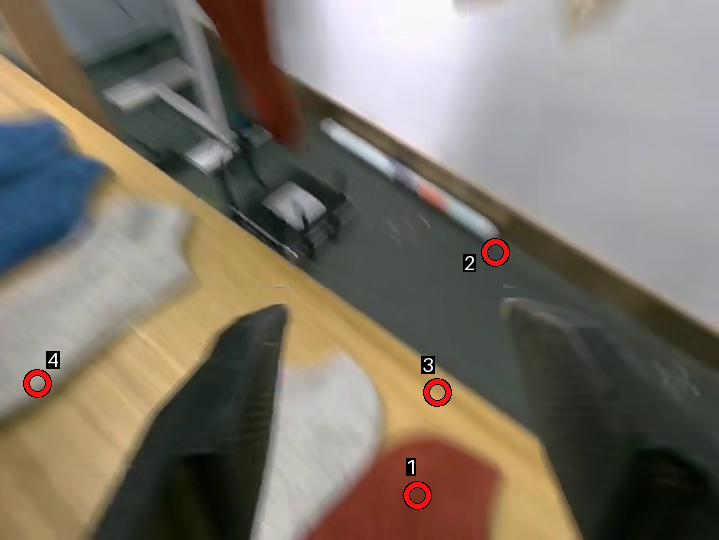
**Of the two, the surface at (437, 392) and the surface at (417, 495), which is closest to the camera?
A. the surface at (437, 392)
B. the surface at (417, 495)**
B

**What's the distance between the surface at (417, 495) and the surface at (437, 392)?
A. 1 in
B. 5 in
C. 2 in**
C

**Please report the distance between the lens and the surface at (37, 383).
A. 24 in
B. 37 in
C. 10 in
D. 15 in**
C

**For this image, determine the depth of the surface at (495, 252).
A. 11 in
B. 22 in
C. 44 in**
C

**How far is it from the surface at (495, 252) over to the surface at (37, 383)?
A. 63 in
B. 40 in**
B

